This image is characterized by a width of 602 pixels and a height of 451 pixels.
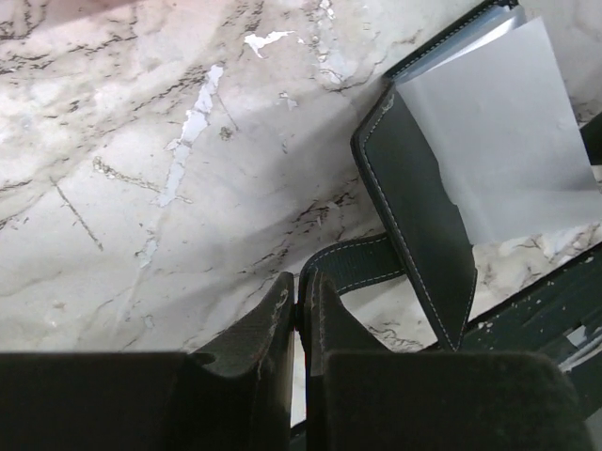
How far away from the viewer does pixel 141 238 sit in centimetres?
16.7

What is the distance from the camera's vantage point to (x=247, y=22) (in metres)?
0.164

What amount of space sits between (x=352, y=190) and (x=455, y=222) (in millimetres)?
50

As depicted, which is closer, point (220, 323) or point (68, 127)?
point (68, 127)

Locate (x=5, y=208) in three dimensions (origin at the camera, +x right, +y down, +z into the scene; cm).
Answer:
(-10.6, -0.6, 15.1)

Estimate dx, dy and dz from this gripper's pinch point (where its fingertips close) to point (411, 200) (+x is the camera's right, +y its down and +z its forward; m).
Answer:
(0.040, -0.030, 0.005)

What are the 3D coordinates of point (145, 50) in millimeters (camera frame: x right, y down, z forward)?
(-58, -65, 155)

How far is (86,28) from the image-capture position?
148 mm

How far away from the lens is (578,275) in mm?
255

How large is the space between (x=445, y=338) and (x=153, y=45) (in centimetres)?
15.9

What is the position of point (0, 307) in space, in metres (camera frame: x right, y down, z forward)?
(-0.112, 0.031, 0.157)

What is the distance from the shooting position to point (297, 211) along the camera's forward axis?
185mm

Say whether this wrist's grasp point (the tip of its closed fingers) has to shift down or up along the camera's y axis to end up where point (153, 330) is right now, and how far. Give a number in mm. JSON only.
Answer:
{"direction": "down", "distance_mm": 24}

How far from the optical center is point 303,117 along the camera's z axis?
0.178 m

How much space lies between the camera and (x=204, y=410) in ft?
0.122

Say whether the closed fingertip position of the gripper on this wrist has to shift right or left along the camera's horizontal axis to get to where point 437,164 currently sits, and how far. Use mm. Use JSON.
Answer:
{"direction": "right", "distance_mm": 61}

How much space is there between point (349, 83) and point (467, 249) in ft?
0.311

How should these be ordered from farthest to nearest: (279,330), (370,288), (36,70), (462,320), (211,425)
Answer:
(370,288), (462,320), (36,70), (279,330), (211,425)

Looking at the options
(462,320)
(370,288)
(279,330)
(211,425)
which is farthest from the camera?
(370,288)

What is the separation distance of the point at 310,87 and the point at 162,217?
0.272ft

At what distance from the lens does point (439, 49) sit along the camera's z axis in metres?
0.185

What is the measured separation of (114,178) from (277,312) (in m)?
0.096

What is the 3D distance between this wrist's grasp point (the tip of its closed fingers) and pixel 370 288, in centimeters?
6.7

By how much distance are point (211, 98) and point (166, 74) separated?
18 millimetres

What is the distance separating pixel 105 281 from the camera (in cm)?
16.6

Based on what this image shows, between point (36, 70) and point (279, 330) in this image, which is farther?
point (36, 70)

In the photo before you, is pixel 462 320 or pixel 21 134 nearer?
pixel 21 134
